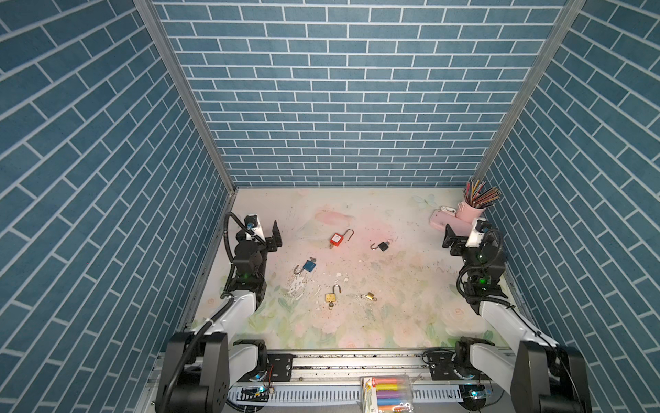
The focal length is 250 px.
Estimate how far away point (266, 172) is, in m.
1.205
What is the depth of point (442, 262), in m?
0.988
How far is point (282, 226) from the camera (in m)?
1.091
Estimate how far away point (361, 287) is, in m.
0.915
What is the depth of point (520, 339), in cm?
46.6
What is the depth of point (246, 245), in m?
0.655
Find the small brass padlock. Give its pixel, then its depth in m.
(370, 296), 0.892 m
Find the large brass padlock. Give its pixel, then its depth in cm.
(329, 297), 88.4 cm
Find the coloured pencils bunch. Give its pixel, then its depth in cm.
(475, 193), 105.9 cm
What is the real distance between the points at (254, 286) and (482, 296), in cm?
56.9
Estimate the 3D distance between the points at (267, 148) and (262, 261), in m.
0.566
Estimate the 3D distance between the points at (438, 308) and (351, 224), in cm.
46.4
